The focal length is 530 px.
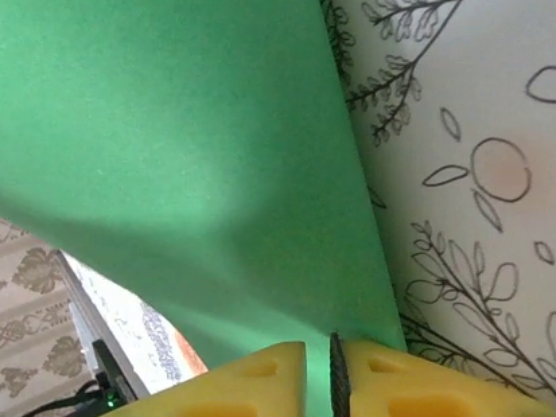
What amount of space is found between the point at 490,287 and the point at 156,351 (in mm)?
273

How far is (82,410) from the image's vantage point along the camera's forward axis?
1.551 ft

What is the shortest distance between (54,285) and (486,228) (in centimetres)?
76.5

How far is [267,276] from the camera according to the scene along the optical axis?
0.097 metres

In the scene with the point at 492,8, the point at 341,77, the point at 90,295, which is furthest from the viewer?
the point at 90,295

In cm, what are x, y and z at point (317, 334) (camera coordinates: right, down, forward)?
(0.7, 2.3, 9.9)

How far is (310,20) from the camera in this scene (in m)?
0.077

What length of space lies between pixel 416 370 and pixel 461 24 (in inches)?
1.92

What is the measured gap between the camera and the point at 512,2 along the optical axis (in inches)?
2.24

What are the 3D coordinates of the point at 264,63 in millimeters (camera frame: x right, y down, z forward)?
(-2, -22, 78)

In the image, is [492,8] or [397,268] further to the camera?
[397,268]

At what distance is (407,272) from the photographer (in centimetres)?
9.1

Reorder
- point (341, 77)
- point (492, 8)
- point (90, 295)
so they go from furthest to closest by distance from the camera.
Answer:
point (90, 295), point (341, 77), point (492, 8)

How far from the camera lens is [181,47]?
0.256ft

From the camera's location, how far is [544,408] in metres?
0.065

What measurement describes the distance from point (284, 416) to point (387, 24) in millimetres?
56

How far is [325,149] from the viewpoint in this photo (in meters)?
0.082

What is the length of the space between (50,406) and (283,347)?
0.482 metres

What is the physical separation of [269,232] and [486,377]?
0.042 metres

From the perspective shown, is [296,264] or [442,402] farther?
[296,264]

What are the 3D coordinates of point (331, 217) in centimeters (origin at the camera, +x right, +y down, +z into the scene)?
(0.9, 0.1, 8.6)

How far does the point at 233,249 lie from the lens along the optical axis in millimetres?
97

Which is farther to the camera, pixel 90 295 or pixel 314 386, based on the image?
pixel 90 295
